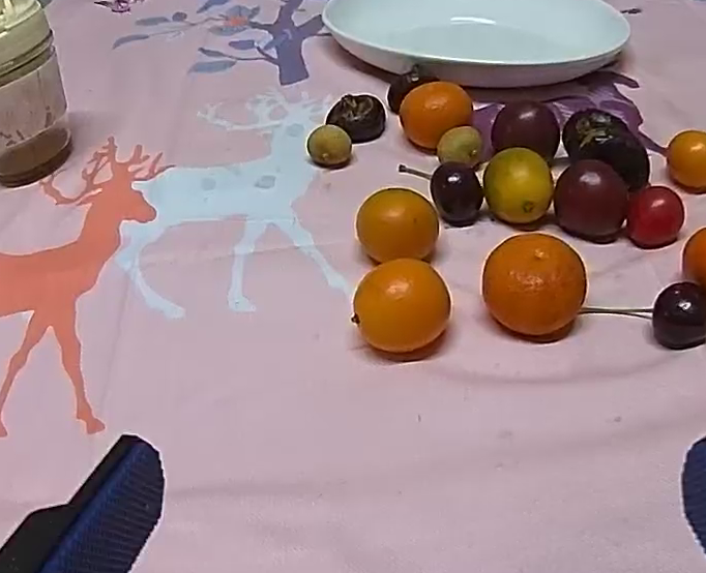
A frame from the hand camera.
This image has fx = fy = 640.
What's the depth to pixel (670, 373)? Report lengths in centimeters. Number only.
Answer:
23.1
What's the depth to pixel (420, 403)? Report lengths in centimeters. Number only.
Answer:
24.0
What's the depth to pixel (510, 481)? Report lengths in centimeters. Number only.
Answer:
20.3
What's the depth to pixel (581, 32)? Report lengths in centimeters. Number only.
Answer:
50.1
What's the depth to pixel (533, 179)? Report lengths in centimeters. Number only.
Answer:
30.5
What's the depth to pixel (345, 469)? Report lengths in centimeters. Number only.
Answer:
21.9
